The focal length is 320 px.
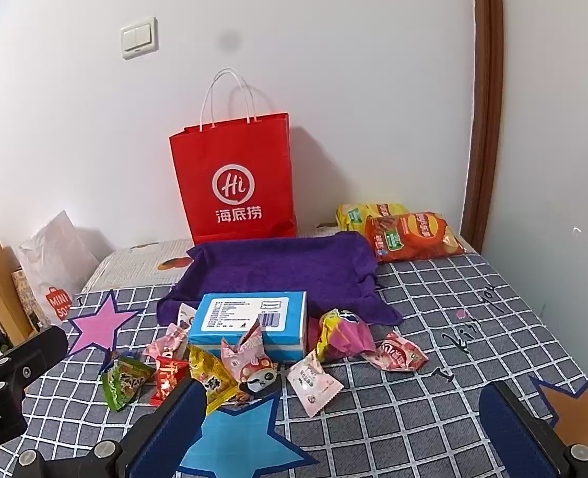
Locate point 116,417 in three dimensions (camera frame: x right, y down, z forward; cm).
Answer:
(-25.1, 22.2, 33.5)

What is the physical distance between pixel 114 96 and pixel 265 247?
20.84 inches

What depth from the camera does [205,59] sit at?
61.6 centimetres

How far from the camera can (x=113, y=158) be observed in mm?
696

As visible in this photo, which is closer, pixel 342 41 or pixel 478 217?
pixel 342 41

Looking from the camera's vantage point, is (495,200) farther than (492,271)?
Yes

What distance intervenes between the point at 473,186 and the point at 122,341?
86.9 centimetres

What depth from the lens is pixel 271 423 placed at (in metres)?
0.32

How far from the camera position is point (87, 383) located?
1.282ft

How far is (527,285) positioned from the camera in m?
0.59

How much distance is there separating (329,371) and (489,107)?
70.3 centimetres

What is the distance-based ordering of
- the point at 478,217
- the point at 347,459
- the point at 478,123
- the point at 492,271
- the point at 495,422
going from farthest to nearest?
the point at 478,217 → the point at 478,123 → the point at 492,271 → the point at 347,459 → the point at 495,422

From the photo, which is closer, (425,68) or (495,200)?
(425,68)

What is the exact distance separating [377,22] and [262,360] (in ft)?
2.33

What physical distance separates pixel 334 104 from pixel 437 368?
57.9 cm

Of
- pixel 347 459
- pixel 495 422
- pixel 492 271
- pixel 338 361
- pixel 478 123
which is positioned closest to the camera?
pixel 495 422

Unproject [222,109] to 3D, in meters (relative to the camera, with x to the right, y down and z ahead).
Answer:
(-0.166, -0.293, 0.672)

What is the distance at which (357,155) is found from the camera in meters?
0.74

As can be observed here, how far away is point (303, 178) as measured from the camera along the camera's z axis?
75.6 centimetres

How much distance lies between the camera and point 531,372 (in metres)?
0.32

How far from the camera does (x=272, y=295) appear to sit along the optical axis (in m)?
0.45

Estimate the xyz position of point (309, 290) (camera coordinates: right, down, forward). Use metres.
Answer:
(0.027, 0.088, 0.546)

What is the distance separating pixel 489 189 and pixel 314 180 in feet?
1.48
